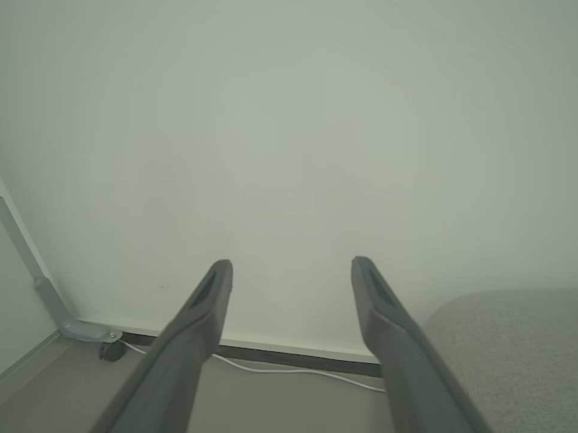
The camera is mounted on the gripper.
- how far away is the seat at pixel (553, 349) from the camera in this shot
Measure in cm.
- I'd estimate 25.6 cm.
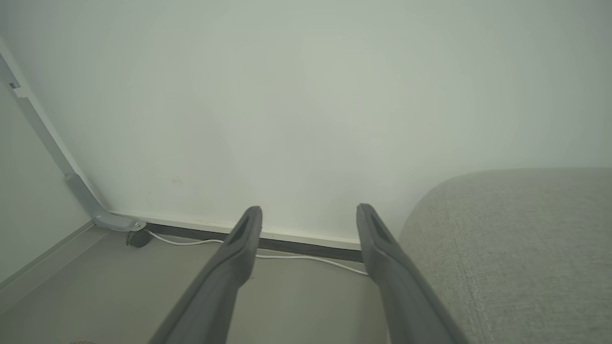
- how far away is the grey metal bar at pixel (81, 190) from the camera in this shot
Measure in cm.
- I'd estimate 72.5 cm.
